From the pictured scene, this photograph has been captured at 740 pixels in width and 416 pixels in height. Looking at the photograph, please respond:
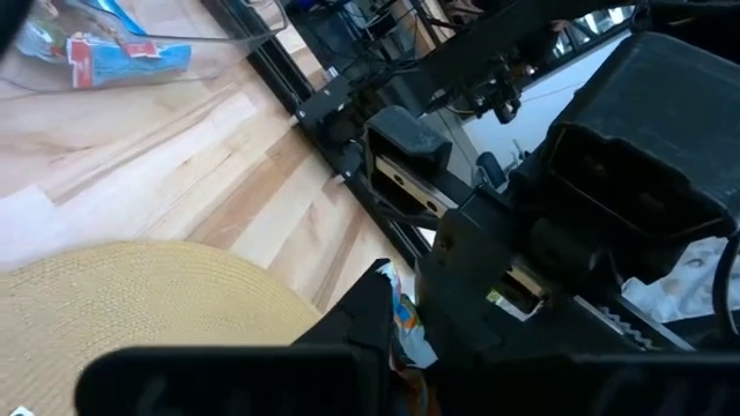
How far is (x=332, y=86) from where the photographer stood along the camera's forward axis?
625 mm

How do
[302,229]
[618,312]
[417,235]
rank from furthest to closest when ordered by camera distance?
1. [417,235]
2. [302,229]
3. [618,312]

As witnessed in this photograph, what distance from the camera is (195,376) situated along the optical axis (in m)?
0.035

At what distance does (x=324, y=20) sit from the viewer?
8.251ft

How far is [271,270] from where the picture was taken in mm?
391

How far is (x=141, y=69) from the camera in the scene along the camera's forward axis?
340 millimetres

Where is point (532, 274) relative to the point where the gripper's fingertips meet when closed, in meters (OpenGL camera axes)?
(0.047, -0.003, -0.023)

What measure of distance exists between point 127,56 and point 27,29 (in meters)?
0.063

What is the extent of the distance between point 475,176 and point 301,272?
3.381m

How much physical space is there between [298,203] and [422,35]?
1473 millimetres

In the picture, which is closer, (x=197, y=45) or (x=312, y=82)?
(x=197, y=45)

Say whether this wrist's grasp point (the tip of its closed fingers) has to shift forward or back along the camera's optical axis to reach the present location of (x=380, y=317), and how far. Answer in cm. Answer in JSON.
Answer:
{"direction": "back", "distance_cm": 4.0}

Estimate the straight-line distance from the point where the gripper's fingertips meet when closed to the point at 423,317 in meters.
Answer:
0.024

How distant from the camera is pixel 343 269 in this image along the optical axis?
492mm

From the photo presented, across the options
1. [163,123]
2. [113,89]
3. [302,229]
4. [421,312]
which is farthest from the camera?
[302,229]

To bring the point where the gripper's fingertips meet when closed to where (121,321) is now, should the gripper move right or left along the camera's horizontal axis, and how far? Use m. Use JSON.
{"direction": "left", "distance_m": 0.186}

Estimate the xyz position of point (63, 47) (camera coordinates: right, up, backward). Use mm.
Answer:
(-238, 126, -285)

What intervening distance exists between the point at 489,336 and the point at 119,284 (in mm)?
292

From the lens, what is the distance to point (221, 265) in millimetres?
344

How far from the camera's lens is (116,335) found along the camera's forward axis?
254mm

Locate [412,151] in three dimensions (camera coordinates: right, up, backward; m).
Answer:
(0.016, 0.024, -0.149)

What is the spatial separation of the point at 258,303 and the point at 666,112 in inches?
13.46

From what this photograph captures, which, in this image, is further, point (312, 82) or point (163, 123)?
point (312, 82)

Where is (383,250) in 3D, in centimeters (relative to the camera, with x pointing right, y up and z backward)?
(1.7, -6.0, -59.2)

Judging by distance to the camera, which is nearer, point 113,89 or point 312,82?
point 113,89

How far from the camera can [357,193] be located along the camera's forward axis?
0.588 metres

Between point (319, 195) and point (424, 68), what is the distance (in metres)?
0.215
